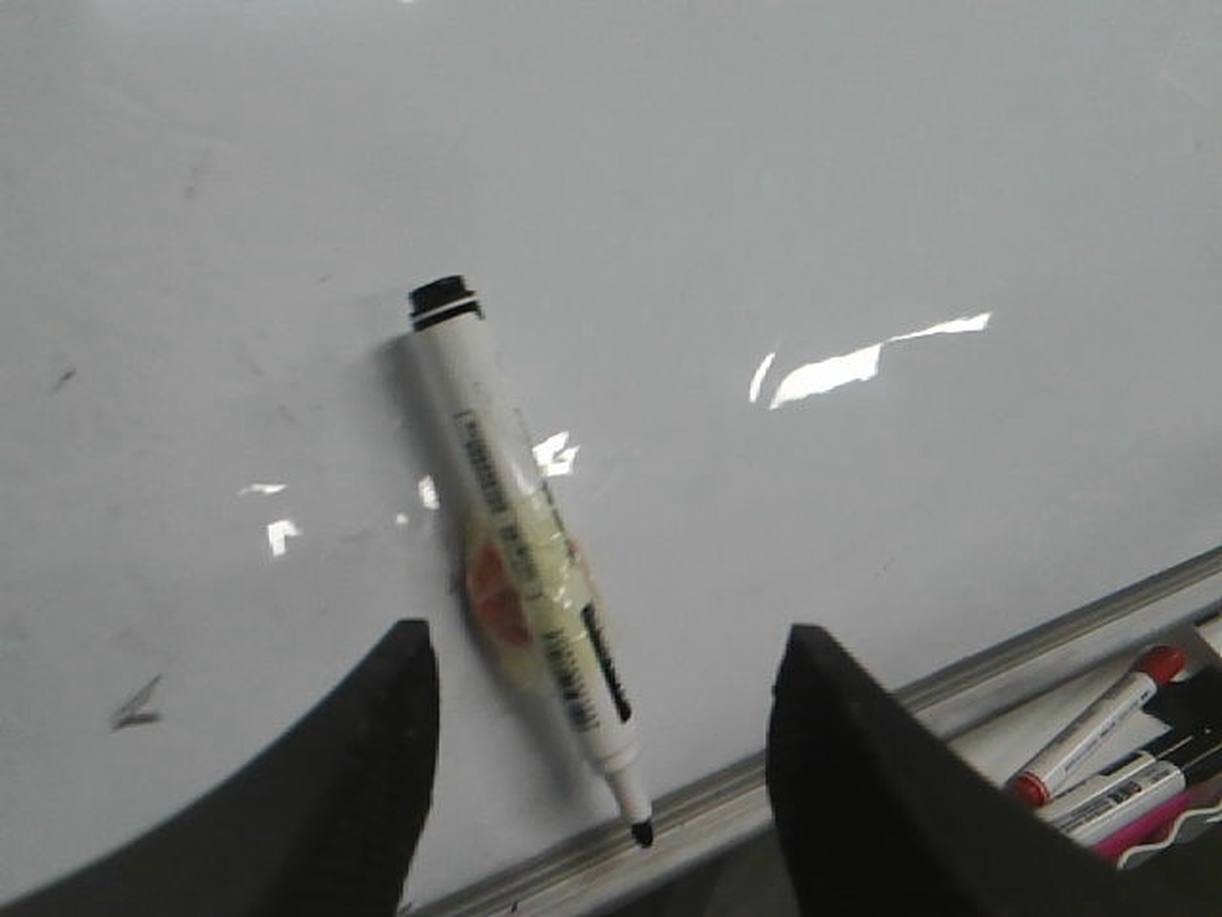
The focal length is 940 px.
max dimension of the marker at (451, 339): 13.6 cm.
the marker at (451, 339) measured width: 1.5 cm.
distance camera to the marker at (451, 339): 20.5 cm.
